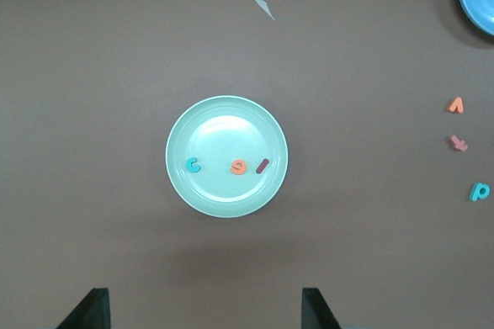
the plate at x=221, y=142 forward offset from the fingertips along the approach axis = 39 centimetres
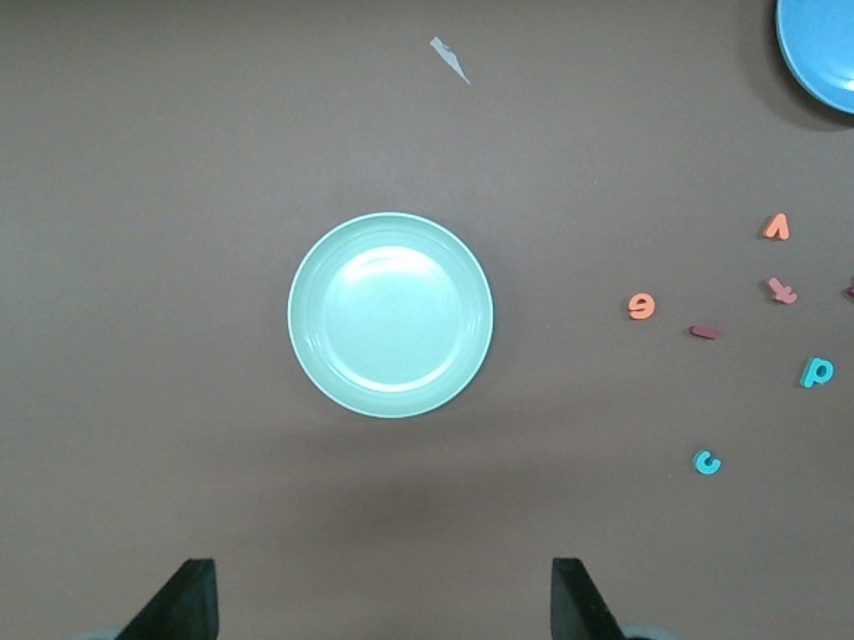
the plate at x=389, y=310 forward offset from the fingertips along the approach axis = 41 centimetres
